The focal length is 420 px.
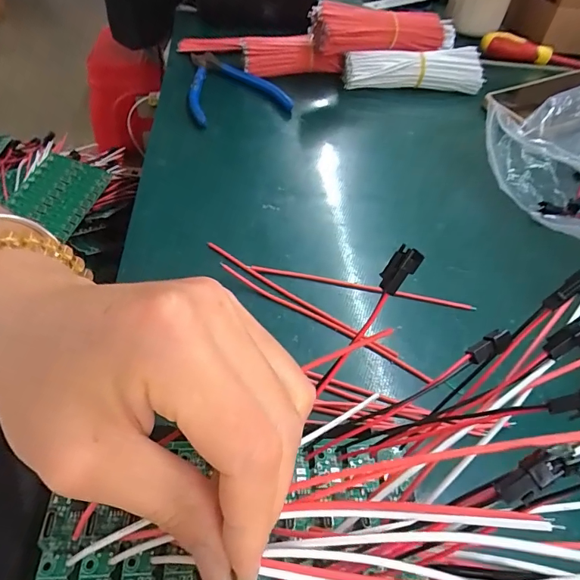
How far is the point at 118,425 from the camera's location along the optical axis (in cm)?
11.1

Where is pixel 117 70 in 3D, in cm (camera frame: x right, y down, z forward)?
(-47.8, -61.0, 117.6)

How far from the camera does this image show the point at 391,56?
430mm

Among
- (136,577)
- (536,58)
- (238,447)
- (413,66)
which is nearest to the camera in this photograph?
(238,447)

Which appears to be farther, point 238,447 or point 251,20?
point 251,20

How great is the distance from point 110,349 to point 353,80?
41.4 cm

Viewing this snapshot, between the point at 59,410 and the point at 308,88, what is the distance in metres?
0.438

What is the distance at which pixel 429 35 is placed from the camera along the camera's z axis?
45.3 centimetres

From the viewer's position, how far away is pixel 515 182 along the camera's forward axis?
0.352 metres

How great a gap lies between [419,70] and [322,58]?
0.331 feet

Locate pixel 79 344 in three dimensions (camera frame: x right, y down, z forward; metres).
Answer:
(-0.052, 0.013, 0.105)

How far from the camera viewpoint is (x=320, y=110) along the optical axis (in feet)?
1.415

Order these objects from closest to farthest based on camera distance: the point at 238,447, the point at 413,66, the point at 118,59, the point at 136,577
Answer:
1. the point at 238,447
2. the point at 136,577
3. the point at 413,66
4. the point at 118,59

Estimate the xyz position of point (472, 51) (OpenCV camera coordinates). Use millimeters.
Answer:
(192, -251, 446)

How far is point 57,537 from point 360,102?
44.1 cm

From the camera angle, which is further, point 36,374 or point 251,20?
point 251,20

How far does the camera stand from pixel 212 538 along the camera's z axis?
4.62 inches

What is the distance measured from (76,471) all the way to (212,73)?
0.453m

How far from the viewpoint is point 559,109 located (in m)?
0.357

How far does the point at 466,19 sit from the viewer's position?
0.493 meters

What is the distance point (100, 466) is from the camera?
110 mm

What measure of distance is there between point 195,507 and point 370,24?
444mm

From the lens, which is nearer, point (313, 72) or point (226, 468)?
point (226, 468)
